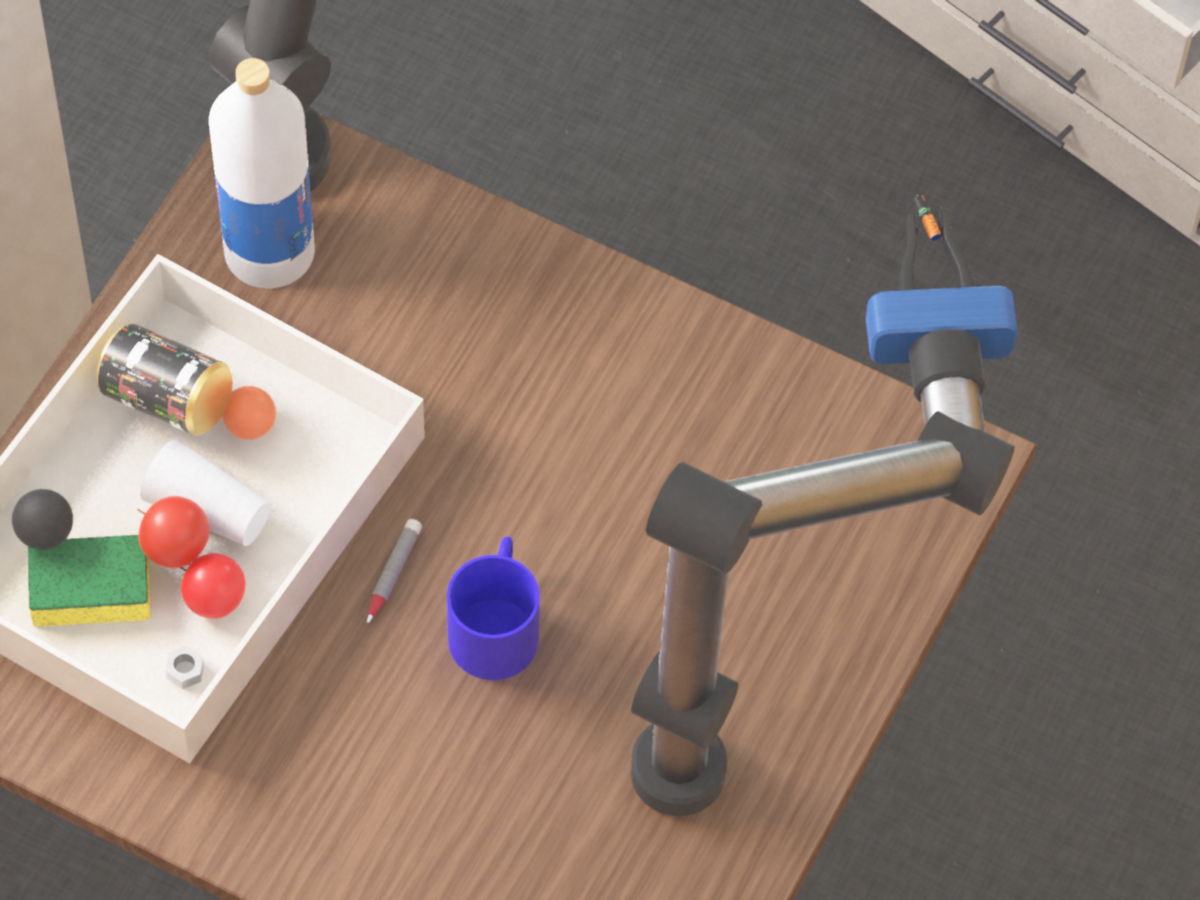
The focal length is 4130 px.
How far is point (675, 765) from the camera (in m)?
3.706
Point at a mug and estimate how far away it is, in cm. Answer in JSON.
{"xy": [493, 615], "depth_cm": 385.1}
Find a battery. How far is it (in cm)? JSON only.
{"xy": [927, 217], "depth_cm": 365.6}
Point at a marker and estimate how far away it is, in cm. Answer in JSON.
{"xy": [394, 566], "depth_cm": 386.2}
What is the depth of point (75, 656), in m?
3.824
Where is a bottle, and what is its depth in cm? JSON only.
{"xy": [262, 179], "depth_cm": 384.7}
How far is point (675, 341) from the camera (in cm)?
400.1
